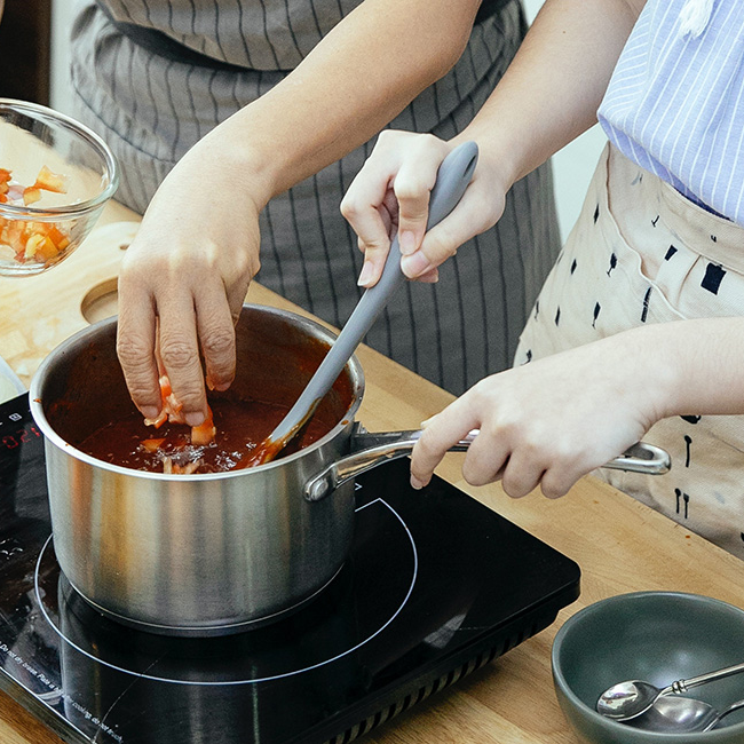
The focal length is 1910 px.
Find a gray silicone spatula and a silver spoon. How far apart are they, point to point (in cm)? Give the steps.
Gray silicone spatula: at (367, 307), depth ≈ 103.3 cm
Silver spoon: at (709, 714), depth ≈ 97.9 cm
Gap across the image ≈ 27.6 cm
Depth gap = 103.3 - 97.9 = 5.4 cm
Total distance = √(gap across the image² + depth gap²) = √(27.6² + 5.4²) = 28.1 cm
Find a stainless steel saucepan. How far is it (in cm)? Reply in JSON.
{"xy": [211, 514], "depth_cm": 93.8}
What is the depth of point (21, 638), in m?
0.993
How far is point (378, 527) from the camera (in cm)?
109.6
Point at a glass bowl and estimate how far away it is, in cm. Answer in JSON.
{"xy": [9, 184], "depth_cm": 122.0}
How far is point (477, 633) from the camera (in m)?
1.010
